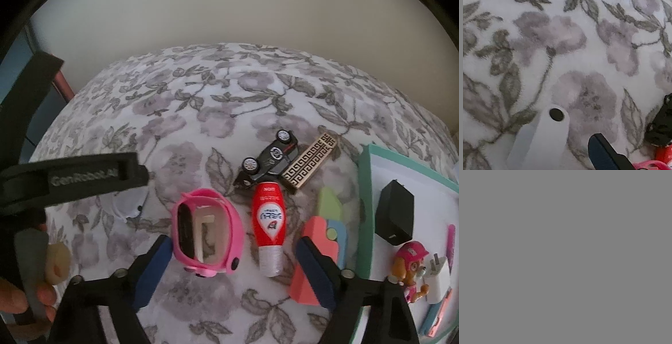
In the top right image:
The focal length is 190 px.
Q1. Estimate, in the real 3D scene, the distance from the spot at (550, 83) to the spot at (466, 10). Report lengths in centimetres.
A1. Roughly 10.4 cm.

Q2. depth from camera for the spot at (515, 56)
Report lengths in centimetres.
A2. Roughly 14.8 cm.

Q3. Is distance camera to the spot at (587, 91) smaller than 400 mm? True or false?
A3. True.

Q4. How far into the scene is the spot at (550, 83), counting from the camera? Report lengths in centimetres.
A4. Roughly 15.3 cm.

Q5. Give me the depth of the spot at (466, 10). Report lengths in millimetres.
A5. Roughly 143 mm.

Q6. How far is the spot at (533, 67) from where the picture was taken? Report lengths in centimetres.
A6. Roughly 15.1 cm.

